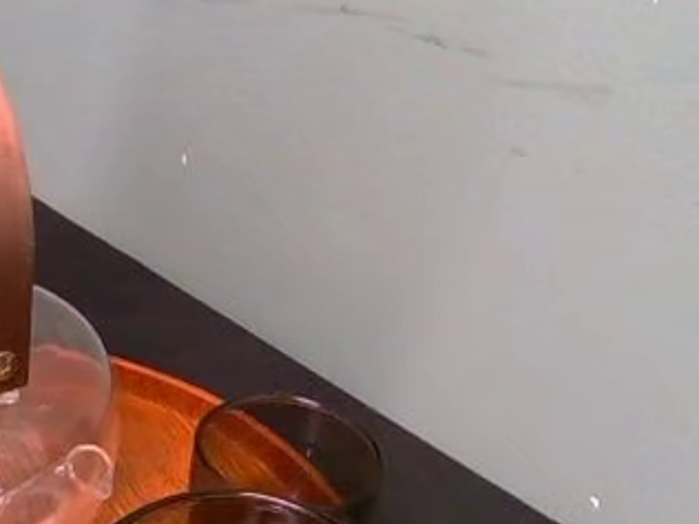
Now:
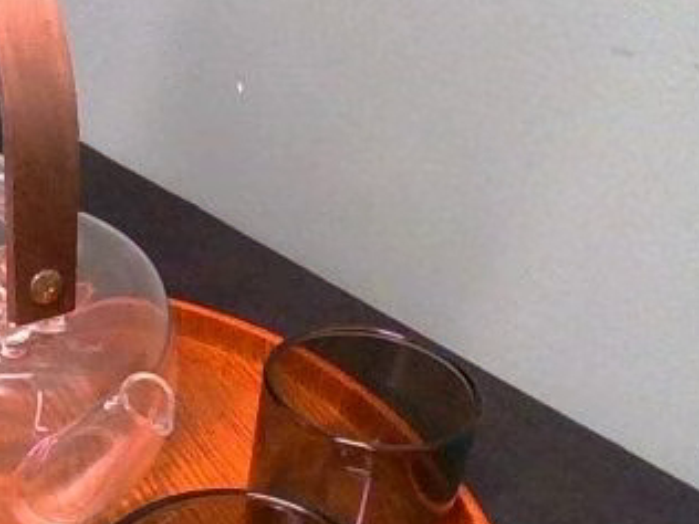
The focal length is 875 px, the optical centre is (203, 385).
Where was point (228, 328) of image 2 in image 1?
[167, 386]
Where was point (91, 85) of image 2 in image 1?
[45, 145]
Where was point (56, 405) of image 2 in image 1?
[9, 463]
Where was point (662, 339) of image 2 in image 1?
[553, 403]
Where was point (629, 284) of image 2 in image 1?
[524, 353]
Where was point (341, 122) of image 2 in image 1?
[275, 196]
